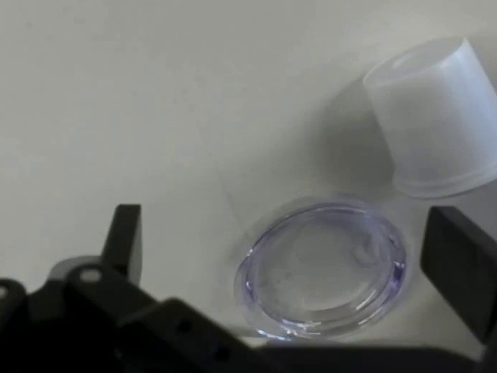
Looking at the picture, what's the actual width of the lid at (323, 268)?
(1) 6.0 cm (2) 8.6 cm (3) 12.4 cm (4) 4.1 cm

(2) 8.6 cm

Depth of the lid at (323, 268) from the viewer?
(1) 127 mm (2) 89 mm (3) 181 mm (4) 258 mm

(4) 258 mm

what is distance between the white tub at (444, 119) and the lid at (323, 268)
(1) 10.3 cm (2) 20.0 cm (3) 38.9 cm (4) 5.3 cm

(1) 10.3 cm

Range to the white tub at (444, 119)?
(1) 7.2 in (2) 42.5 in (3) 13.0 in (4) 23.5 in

(1) 7.2 in

